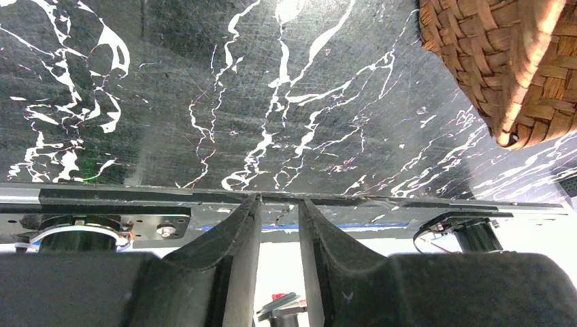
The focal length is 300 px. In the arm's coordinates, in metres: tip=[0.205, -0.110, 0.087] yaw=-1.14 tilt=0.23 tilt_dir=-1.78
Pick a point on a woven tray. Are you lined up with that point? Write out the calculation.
Woven tray: at (503, 41)
Spot straight below the gripper: (258, 97)
Error right in the image ~ 0.088 m
Error up in the image ~ 0.071 m
Image right, in the arm's axes = (cos(yaw), sin(yaw)) = (cos(-1.14), sin(-1.14)) = (0.418, -0.909)
Image up, in the arm's axes = (-sin(yaw), cos(yaw)) = (0.909, 0.418)
Move = error right * image right + error up * image up = 0.088 * (0.418, -0.909) + 0.071 * (0.909, 0.418) = (0.101, -0.050) m
New position = tip + move = (0.205, -0.110) + (0.101, -0.050) = (0.306, -0.160) m
Distance to move = sqrt(0.101**2 + (-0.050)**2) = 0.113 m
Lined up (within 0.02 m)? 0.113 >= 0.02, so no
